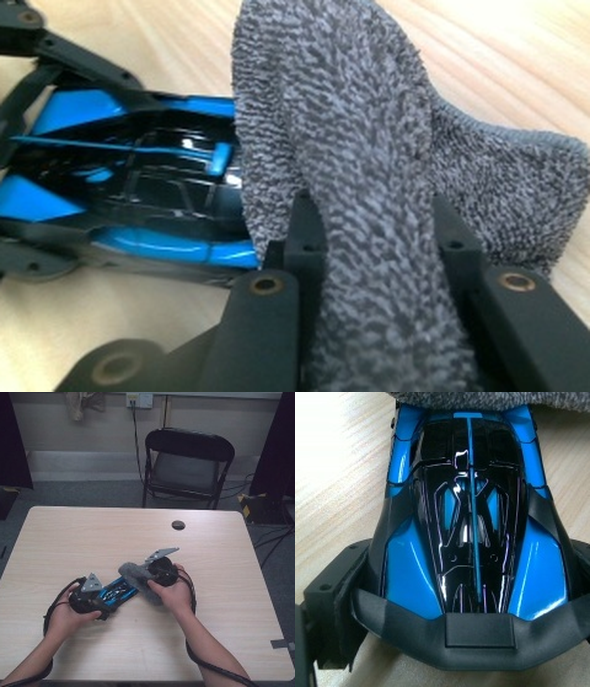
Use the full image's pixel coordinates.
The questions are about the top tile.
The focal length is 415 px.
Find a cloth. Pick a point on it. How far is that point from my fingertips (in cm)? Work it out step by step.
Where the fingertips would meet: at (361, 218), depth ~ 11.2 cm
Cloth: at (354, 157), depth ~ 7.5 cm
Forward = object depth - fingertip depth = 7.5 - 11.2 = -3.7 cm
Right of the fingertips ~ -0.4 cm
Down from the fingertips ~ -1.3 cm
Straight-line distance = sqrt(forward**2 + right**2 + down**2) = sqrt((-3.7)**2 + (-0.4)**2 + (-1.3)**2) = 3.9 cm
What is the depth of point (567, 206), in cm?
10.5
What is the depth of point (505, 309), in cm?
6.1
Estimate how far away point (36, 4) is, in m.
0.222
